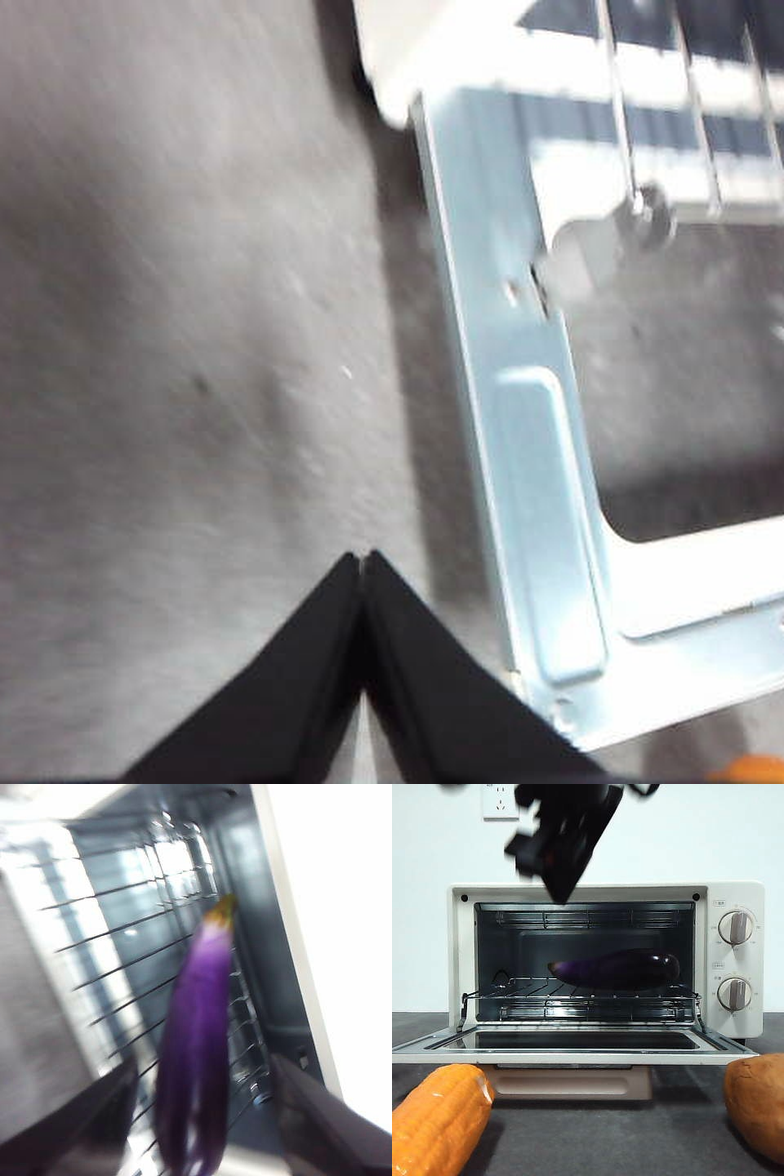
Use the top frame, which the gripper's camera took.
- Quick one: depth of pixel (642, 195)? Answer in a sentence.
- Seen from the camera, pixel (642, 195) lies at a depth of 163 millimetres.
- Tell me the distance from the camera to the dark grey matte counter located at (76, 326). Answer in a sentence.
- The dark grey matte counter located at (76, 326) lies at roughly 181 millimetres from the camera.
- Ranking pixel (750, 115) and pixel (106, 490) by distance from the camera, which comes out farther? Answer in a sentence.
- In terms of distance to the camera, between pixel (750, 115) and pixel (106, 490) the larger belongs to pixel (750, 115).
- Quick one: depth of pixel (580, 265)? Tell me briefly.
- Pixel (580, 265) lies at roughly 180 millimetres from the camera.
